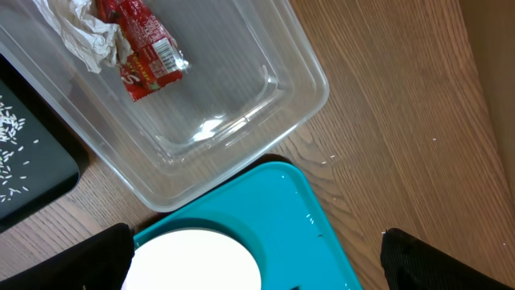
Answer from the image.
* **the red wrapper left/right of gripper:** left
* **vertical aim offset for the red wrapper, gripper frame:** 3 cm up
* **fingertip advance needed to reach the red wrapper:** 20 cm
